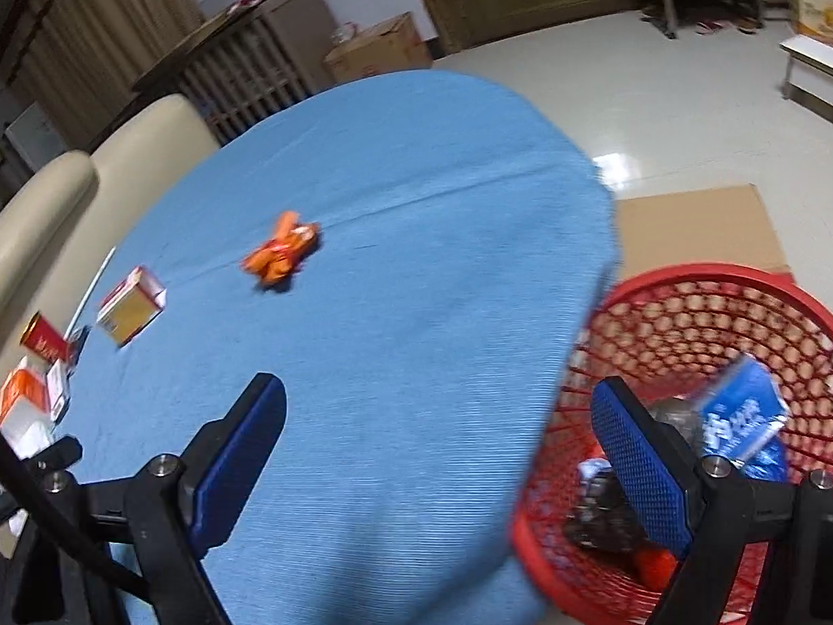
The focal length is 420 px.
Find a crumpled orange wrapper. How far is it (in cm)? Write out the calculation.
Pixel: (283, 257)
Endpoints: (257, 280), (305, 223)
Size in pixels = sqrt((305 - 257)^2 + (280 - 223)^2) = 75 px
True size ≈ 6.3 cm
Depth = focal length * true size / size in pixels = 420 * 6.3 / 75 = 35.3 cm
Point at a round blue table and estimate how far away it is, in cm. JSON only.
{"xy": [400, 297], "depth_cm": 27.5}
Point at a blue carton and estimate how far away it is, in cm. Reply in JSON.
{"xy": [743, 417], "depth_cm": 20.2}
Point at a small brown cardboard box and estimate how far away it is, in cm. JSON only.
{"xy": [130, 305], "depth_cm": 38.7}
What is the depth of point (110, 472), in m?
0.266
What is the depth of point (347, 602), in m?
0.148
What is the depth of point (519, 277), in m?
0.245
